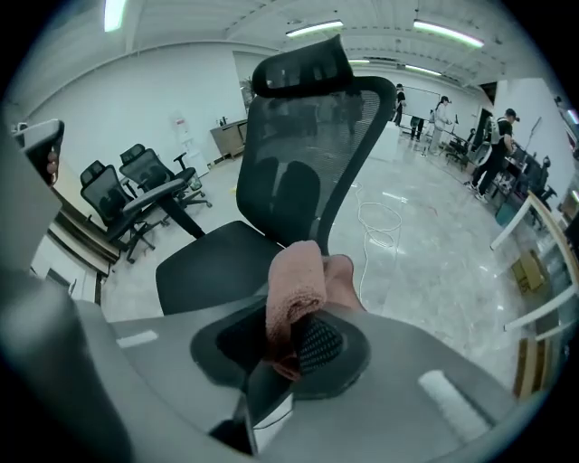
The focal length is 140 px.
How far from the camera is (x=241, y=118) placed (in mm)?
2842

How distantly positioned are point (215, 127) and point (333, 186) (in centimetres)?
347.6

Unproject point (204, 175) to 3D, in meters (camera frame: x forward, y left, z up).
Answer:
(2.459, 1.664, 1.063)

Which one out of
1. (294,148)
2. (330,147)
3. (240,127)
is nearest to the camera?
(330,147)

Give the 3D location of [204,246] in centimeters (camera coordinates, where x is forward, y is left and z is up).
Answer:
(51.8, 33.9, -7.8)

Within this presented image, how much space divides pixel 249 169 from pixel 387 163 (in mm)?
2575

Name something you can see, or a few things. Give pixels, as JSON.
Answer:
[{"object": "folded pink cloth", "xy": [295, 281]}]

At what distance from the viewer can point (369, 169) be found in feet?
5.953

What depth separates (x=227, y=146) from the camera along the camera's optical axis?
2.615 metres

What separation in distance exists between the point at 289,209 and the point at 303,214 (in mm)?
60

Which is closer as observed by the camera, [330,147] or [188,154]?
[330,147]

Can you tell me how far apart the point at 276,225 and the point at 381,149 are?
8.808 ft

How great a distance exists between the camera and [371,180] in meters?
1.594

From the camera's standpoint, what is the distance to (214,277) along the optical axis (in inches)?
16.63

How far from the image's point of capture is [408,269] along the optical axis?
0.766 metres

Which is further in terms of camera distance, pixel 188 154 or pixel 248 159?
pixel 188 154

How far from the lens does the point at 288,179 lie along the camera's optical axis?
0.432 meters

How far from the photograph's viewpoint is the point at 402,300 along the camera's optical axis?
65.1 cm
